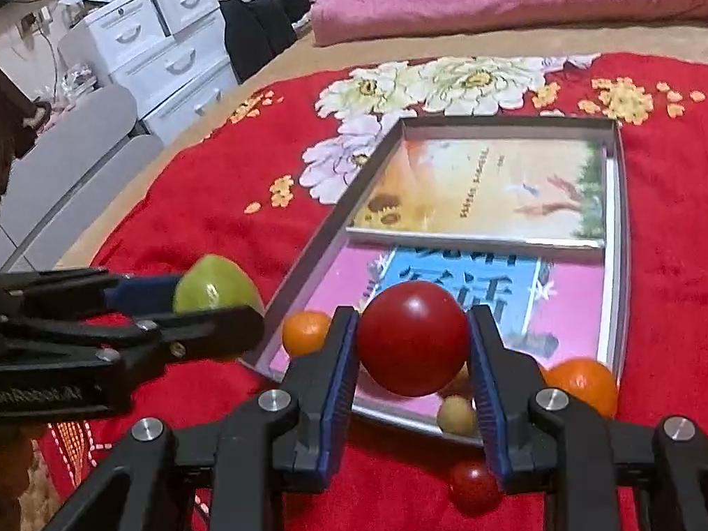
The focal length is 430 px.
Input: Would it be accurate to say the green fruit at [216, 281] is farther from the camera than the red tomato at [413, 331]?
[A] no
[B] yes
Output: [B]
Input: From which side of the photo should a sideways-moving cover start so that the red tomato at [413, 331] stays visible longer than the green fruit at [216, 281], left or right?
[A] right
[B] left
Output: [B]
Input: To start with the leftmost of the two items in the image, which should the arm pick up, the red tomato at [413, 331] or the green fruit at [216, 281]?
[A] the green fruit
[B] the red tomato
Output: [A]
